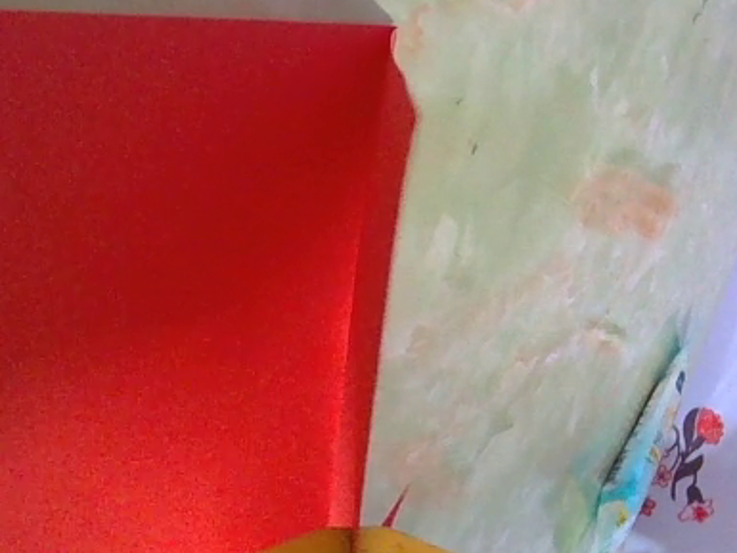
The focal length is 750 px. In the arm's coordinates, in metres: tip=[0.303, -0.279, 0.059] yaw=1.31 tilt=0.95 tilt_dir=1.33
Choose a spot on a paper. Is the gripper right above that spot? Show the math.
Paper: pixel (98, 345)
Spot straight below the gripper: (131, 395)
Offset right in the picture ~ -0.004 m
Offset up in the picture ~ 0.011 m
Picture right, in the arm's axes = (cos(yaw), sin(yaw)) = (cos(1.31), sin(1.31)) = (0.258, 0.966)
Picture up, in the arm's axes = (-sin(yaw), cos(yaw)) = (-0.966, 0.258)
Move = offset right * picture right + offset up * picture up = -0.004 * (0.258, 0.966) + 0.011 * (-0.966, 0.258) = (-0.012, -0.001) m
Goal = tip + move = (0.303, -0.279) + (-0.012, -0.001) = (0.291, -0.280) m
Distance to move = sqrt((-0.012)**2 + (-0.001)**2) = 0.012 m
Lined up (within 0.02 m)? 0.012 < 0.02, so yes
